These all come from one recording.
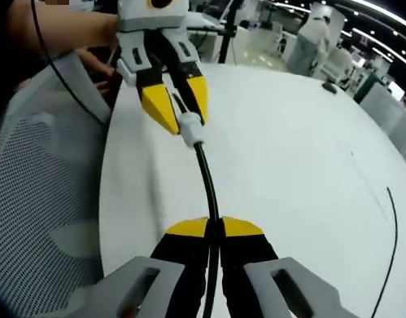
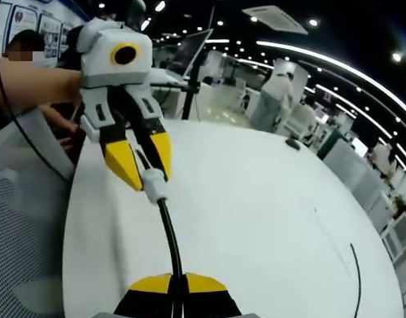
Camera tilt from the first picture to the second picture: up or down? Up.
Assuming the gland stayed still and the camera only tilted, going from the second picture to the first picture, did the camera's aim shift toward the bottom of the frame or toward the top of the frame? Toward the bottom of the frame.
